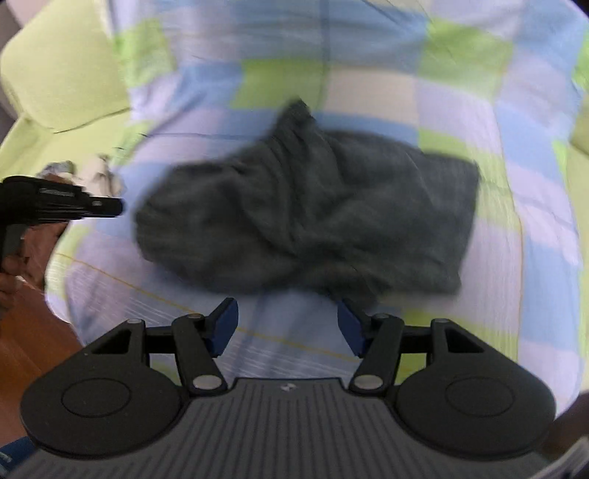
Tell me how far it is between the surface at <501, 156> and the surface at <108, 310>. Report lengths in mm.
~700 millimeters
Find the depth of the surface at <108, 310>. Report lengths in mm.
~337 millimeters
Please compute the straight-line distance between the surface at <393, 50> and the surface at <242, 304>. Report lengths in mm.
~489 millimeters
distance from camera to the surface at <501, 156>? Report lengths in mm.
~361 millimeters
